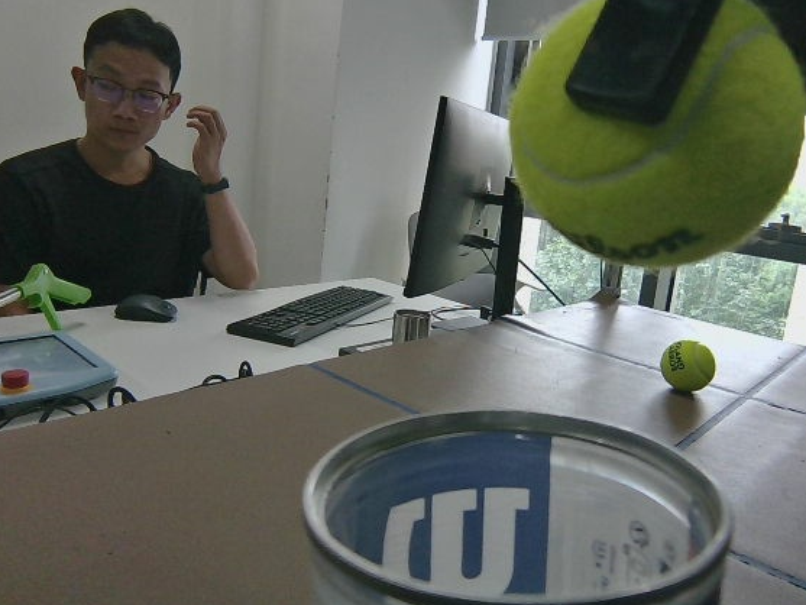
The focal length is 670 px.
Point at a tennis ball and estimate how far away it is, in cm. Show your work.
Location: (670, 191)
Endpoints: (510, 130), (802, 130)
Size in pixels = 802 - 510 = 292 px
Physical size ~ 7.2 cm
Distance from the camera = focal length * physical size / size in pixels = 670 * 7.2 / 292 = 16.5 cm
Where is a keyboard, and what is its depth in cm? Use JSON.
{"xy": [301, 319], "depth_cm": 130.9}
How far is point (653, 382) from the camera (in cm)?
89.0
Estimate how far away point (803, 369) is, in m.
1.043
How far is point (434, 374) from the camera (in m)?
0.823
